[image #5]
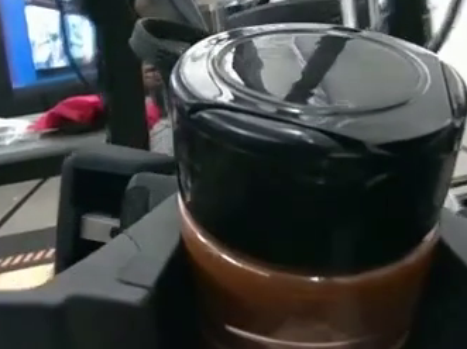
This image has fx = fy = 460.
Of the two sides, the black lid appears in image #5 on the right.
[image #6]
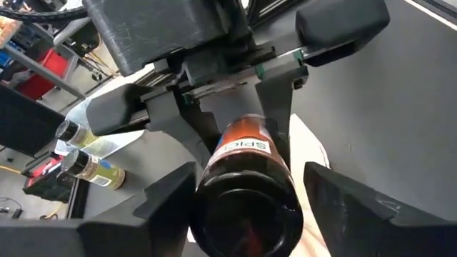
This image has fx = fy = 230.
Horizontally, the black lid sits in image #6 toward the left.
